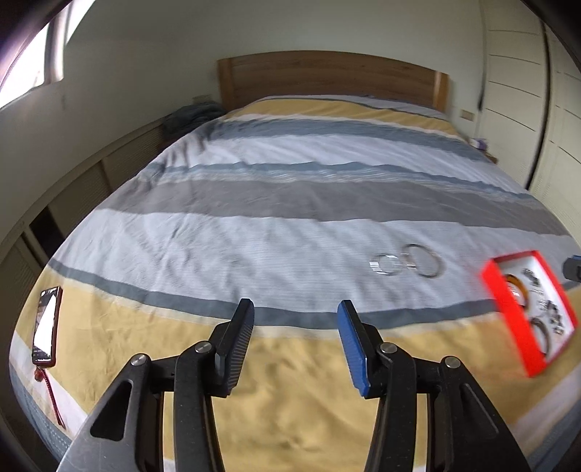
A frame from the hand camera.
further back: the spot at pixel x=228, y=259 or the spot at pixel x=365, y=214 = spot at pixel x=365, y=214
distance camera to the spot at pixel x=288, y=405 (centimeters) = 17.2
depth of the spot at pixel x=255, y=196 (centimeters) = 44.9
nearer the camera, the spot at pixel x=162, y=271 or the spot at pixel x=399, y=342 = spot at pixel x=399, y=342
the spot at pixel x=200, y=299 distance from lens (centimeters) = 25.4
